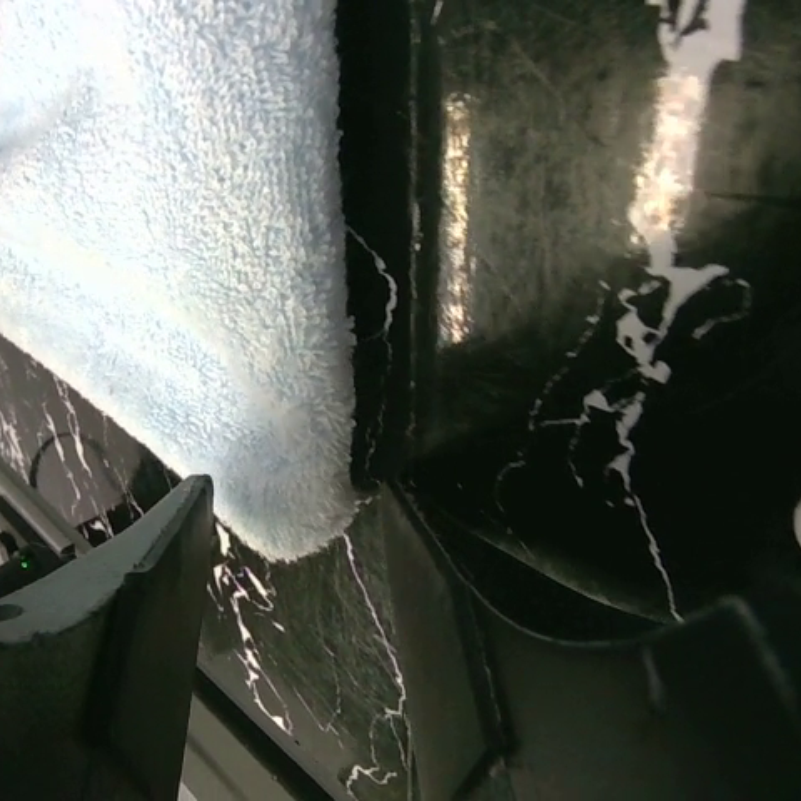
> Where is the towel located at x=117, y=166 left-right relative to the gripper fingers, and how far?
About 4 cm left.
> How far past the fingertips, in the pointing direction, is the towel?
I'd say 6 cm.
